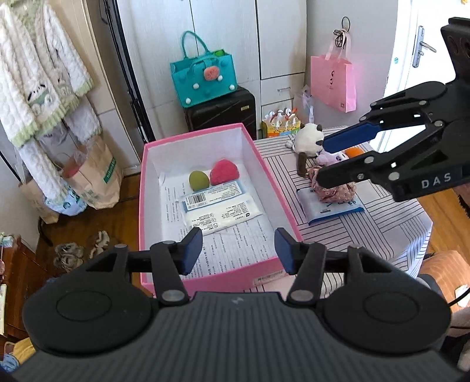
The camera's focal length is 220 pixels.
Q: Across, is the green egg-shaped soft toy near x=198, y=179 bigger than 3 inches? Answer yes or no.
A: No
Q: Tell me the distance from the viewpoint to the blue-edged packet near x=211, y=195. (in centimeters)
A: 41.9 centimeters from the camera.
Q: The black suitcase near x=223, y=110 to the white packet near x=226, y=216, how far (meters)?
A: It comes to 0.757 meters.
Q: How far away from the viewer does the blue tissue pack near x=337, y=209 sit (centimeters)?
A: I'd estimate 38.6 centimeters.
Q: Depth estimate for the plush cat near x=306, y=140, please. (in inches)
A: Roughly 18.8 inches.
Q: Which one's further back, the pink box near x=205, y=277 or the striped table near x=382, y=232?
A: The striped table is the farther one.
